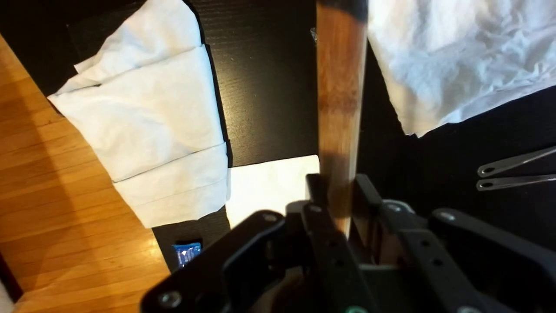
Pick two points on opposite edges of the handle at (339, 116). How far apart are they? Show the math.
Physical size ≈ 1.9 cm
Edges: (318, 116), (360, 116)
Apparent size = 360 - 318 = 42 px
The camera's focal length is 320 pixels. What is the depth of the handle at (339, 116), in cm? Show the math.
Distance = focal length × physical size / apparent size = 320 × 1.9 / 42 = 14.5 cm
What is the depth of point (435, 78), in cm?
44.0
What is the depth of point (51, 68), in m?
0.48
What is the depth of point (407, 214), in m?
0.12
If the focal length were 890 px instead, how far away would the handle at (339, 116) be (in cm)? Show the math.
Distance = focal length × physical size / apparent size = 890 × 1.9 / 42 = 40.3 cm
